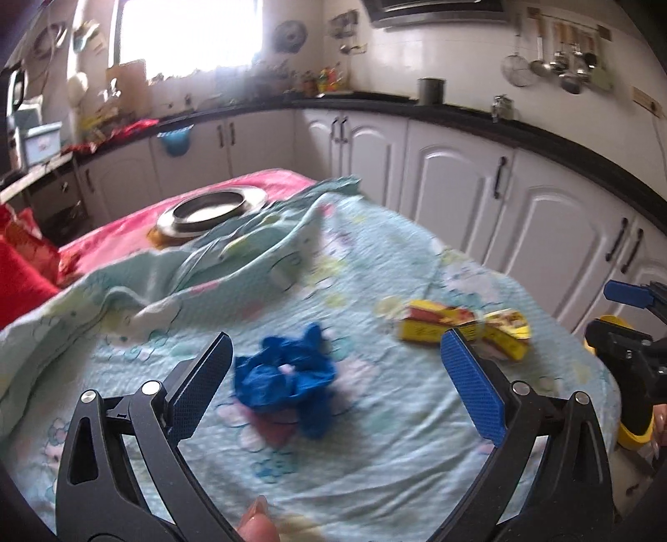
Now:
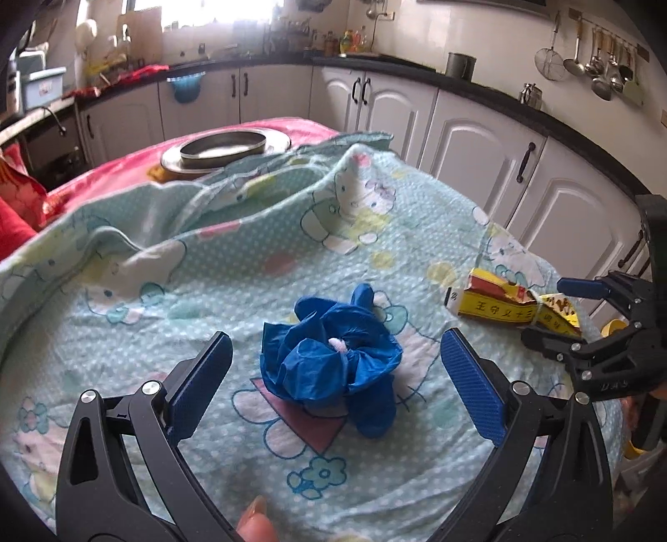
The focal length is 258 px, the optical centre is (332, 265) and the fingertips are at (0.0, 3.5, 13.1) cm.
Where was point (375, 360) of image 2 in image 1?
[313, 379]
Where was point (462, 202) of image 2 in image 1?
[419, 236]
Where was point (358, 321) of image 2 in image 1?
[302, 352]
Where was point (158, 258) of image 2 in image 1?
[160, 311]
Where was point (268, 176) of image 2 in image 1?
[244, 236]
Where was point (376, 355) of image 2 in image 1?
[315, 376]
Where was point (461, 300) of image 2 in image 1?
[402, 328]
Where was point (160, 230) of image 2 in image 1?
[160, 289]
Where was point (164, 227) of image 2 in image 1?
[163, 286]
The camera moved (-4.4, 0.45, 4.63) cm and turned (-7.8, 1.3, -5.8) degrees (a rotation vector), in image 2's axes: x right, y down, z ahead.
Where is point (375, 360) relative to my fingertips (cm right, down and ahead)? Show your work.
Same point in image 1: (313, 379)
Lens distortion: too large to triangulate
Depth by eye ~ 12.0 cm
Right of the camera ~ 2.1 cm
Down from the camera ~ 4.7 cm
From the fingertips = (right, down, depth) - fingertips = (2.1, 4.7, 12.0) - (0.0, 3.5, 13.1) = (2.1, 1.2, -1.1) cm
If I closed now, would that point be between the fingertips? maybe
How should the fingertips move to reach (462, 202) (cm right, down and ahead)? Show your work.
Same point in image 1: (419, 236)
Lens distortion: too large to triangulate
Depth by eye ~ 28.4 cm
Right of the camera ~ 16.0 cm
Down from the camera ~ -7.8 cm
From the fingertips = (right, down, depth) - fingertips = (16.0, -7.8, 28.4) - (0.0, 3.5, 13.1) = (16.0, -11.3, 15.3) cm
If I closed now, would that point be between the fingertips? no
